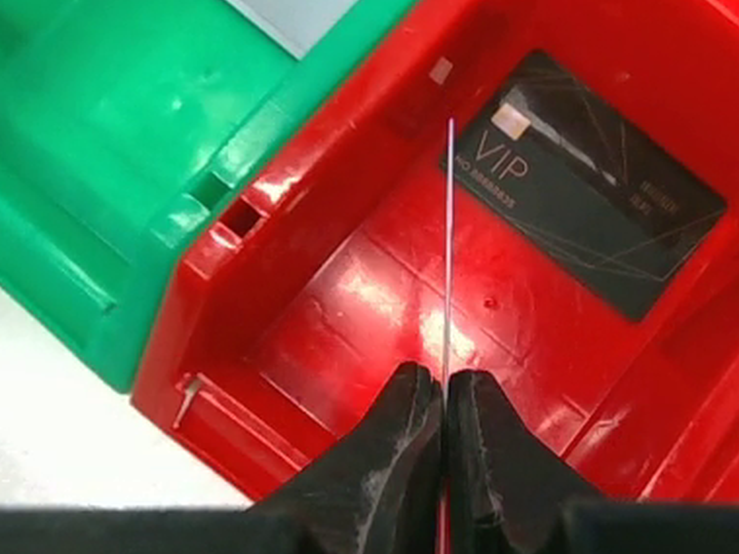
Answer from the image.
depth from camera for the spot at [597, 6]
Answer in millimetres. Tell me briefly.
Seen from the camera, the spot at [597, 6] lies at a depth of 216 millimetres.
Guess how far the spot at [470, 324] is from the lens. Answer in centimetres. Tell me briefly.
The spot at [470, 324] lies at roughly 24.6 centimetres from the camera.
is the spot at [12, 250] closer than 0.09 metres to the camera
no
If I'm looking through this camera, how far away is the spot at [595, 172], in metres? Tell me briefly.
The camera sees the spot at [595, 172] at a depth of 0.251 metres.
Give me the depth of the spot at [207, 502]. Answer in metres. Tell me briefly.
The spot at [207, 502] has a depth from the camera of 0.243 metres.
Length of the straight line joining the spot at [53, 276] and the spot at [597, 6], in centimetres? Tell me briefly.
From the spot at [53, 276] to the spot at [597, 6] it is 16.9 centimetres.
